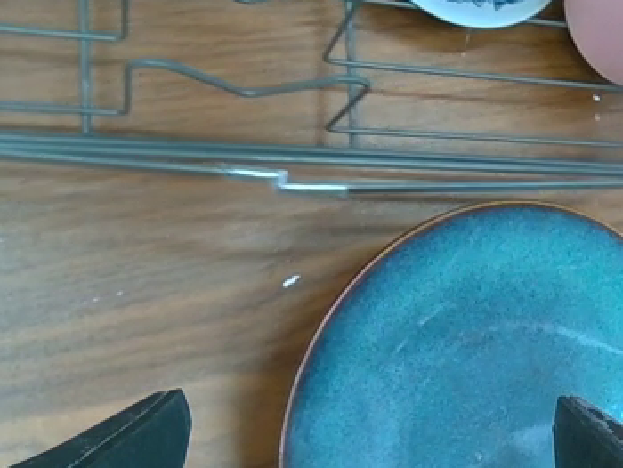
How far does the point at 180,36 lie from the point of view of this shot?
32.3 cm
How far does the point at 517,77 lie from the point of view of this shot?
36.0 cm
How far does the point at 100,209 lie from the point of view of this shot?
30.8 cm
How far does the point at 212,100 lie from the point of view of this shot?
32.4 cm
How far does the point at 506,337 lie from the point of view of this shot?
30.0 cm
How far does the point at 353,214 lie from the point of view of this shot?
33.4 cm
